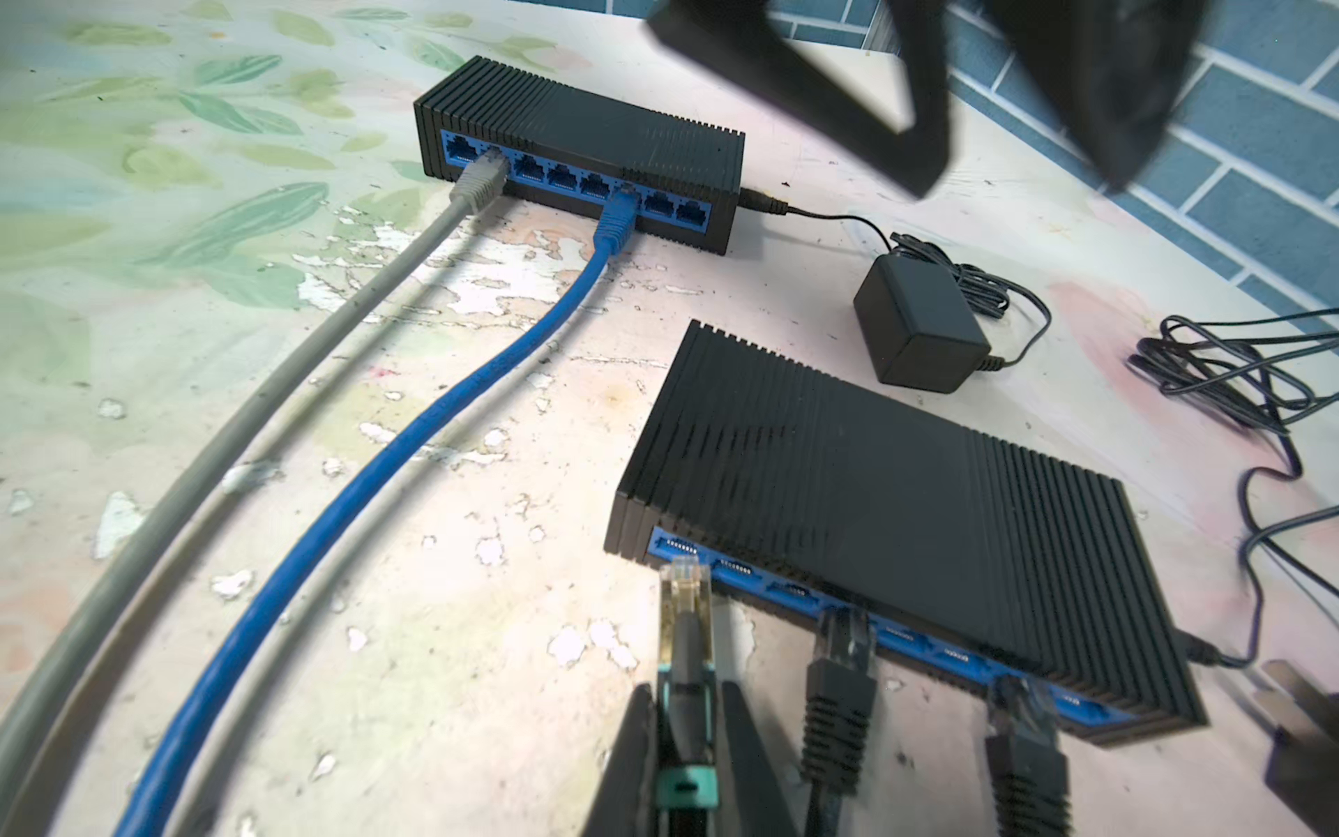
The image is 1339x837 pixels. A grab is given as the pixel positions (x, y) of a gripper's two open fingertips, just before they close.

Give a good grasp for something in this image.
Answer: [[829, 276], [994, 411]]

